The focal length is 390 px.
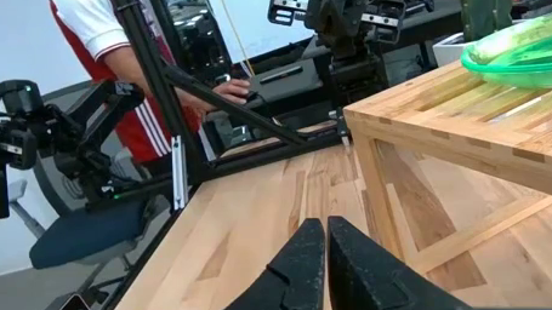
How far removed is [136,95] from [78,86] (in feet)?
3.939

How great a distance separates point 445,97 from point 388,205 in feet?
0.368

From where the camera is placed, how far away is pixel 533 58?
9.65 inches

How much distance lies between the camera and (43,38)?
2.818 meters

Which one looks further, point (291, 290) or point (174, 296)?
point (174, 296)

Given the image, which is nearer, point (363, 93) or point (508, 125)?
point (508, 125)

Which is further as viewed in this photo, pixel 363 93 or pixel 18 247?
pixel 18 247

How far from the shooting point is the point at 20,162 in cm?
71.0

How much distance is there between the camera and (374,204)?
1.098 ft

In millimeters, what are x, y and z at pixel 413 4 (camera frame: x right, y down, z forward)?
(402, -441, 1148)

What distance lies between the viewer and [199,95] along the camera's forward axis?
0.786 meters

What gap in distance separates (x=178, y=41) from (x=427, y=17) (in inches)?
126.56

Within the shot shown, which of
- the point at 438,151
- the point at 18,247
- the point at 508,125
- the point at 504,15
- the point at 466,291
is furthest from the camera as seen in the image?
the point at 18,247

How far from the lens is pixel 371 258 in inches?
3.01

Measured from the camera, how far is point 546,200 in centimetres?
38.8

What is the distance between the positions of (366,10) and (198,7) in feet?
11.160

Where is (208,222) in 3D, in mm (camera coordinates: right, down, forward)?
(-108, 108, 628)

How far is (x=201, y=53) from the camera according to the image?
12.467 ft

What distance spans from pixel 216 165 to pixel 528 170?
2.428ft

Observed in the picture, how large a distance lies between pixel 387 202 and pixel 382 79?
1.423 feet

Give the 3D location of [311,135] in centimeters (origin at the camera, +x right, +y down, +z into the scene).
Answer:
(7.4, -4.1, 82.5)

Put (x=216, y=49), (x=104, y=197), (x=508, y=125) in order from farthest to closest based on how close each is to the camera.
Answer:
(x=216, y=49)
(x=104, y=197)
(x=508, y=125)

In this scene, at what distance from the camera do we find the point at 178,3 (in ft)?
12.163
